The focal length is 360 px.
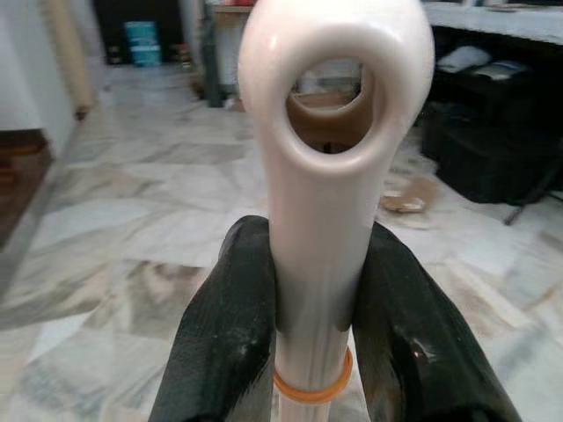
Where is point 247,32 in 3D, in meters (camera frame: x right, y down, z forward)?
(-0.007, -0.030, 0.060)

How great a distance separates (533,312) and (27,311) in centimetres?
147.2

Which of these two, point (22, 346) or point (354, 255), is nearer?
point (354, 255)

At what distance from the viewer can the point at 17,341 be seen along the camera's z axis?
93.9 centimetres

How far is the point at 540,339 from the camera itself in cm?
98.5

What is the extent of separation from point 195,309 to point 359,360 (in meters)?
0.040

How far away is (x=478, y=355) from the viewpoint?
6.3 cm

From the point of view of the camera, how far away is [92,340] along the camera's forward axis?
3.097 feet

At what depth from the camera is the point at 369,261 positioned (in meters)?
0.079

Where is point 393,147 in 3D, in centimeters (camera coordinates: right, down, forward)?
(1.8, -1.1, 6.0)

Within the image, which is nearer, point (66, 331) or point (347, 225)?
point (347, 225)

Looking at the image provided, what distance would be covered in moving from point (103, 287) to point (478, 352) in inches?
47.98

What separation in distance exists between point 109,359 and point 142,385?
124mm

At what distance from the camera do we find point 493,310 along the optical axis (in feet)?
3.484

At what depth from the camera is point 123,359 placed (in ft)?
2.969

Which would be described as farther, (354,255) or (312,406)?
(312,406)

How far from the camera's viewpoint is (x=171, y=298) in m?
1.070
